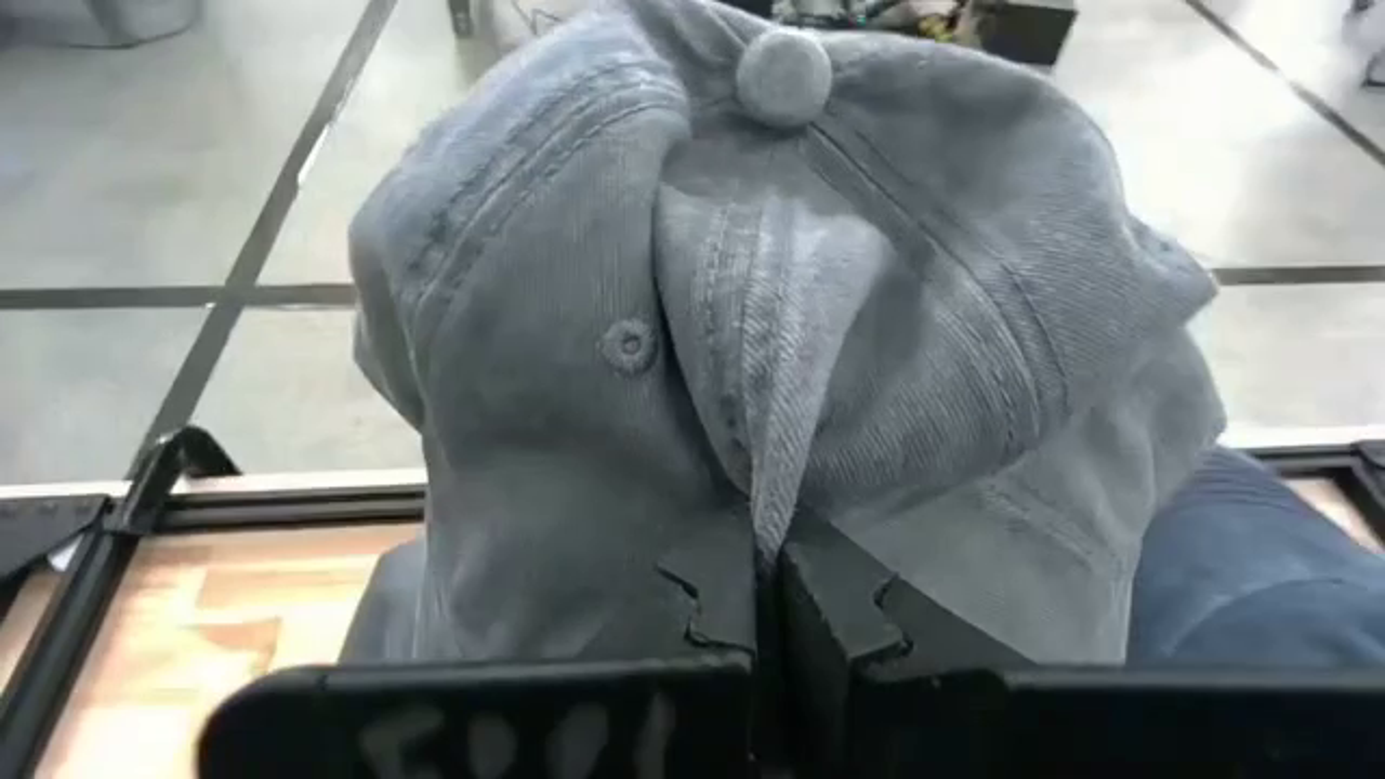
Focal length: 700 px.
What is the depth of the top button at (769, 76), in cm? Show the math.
Real size ≈ 1.6 cm
Opposite edges: (734, 76), (832, 76)
Apparent size = 832 − 734 = 98 px
Depth = focal length × real size ÷ apparent size = 700 × 1.6 ÷ 98 = 11.4 cm
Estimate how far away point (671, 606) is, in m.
0.068
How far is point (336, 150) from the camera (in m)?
2.184
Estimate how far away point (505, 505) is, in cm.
11.4
